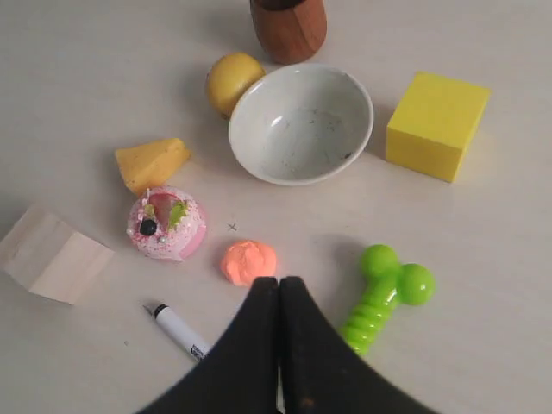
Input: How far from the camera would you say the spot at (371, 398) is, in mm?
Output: The depth is 64 mm.
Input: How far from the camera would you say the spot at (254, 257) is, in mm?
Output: The depth is 357 mm.
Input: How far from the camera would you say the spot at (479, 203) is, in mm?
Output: The depth is 359 mm.
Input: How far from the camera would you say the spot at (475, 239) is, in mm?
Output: The depth is 348 mm.
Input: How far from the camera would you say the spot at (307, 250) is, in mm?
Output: The depth is 370 mm.
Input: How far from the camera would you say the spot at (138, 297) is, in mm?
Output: The depth is 384 mm.
